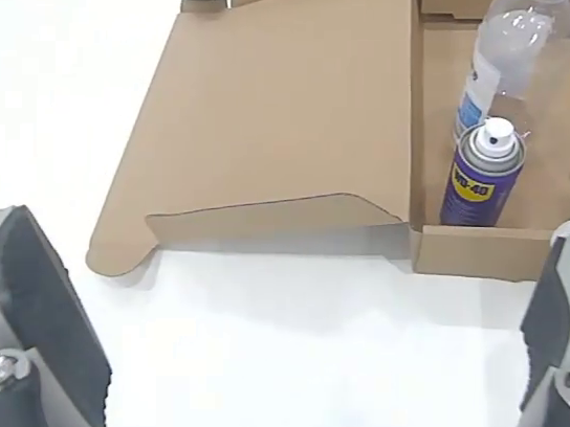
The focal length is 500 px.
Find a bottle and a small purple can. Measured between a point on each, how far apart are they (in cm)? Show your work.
Bottle: at (528, 40), depth ≈ 31.4 cm
Small purple can: at (490, 155), depth ≈ 31.6 cm
Offset across the image ≈ 7.7 cm
Depth offset = 31.6 - 31.4 = 0.2 cm
Distance = √(offset across the image² + depth offset²) = √(7.7² + 0.2²) = 7.7 cm
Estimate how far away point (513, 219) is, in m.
0.402
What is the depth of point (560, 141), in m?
0.436
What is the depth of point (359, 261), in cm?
40.0
